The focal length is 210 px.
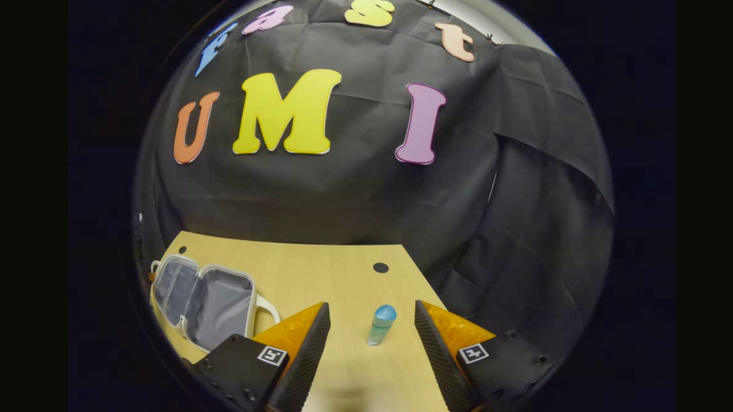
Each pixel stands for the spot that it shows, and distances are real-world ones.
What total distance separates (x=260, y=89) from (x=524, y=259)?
4.086 feet

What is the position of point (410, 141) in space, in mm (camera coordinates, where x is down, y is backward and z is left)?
(-254, -674, -148)

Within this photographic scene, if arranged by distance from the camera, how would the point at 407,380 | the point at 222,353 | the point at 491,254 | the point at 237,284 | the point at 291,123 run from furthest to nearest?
1. the point at 491,254
2. the point at 291,123
3. the point at 237,284
4. the point at 407,380
5. the point at 222,353

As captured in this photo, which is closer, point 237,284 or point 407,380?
point 407,380

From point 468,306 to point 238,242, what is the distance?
1.149 meters

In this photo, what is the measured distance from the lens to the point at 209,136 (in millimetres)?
512

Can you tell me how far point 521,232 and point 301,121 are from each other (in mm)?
967

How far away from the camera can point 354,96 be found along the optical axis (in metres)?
0.587

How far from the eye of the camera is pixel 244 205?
2.113 ft

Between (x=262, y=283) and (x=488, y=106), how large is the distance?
1.124 meters

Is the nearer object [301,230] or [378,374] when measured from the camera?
[378,374]

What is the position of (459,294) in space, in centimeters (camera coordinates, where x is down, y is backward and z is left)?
(52.4, -94.6, -50.9)

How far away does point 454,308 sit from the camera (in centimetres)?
95.6

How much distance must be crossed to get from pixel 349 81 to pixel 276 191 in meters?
0.476

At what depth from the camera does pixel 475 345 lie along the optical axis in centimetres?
6.3

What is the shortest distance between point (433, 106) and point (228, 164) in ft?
2.402

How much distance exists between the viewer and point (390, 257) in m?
0.759

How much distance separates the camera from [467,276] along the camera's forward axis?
921mm

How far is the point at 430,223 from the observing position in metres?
0.842

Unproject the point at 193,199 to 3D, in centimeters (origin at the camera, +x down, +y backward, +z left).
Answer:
(-5.8, -56.3, 62.8)

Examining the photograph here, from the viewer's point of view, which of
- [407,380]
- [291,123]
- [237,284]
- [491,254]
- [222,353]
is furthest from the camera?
[491,254]

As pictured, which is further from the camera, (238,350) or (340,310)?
(340,310)

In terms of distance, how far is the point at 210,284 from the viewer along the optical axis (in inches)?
15.25
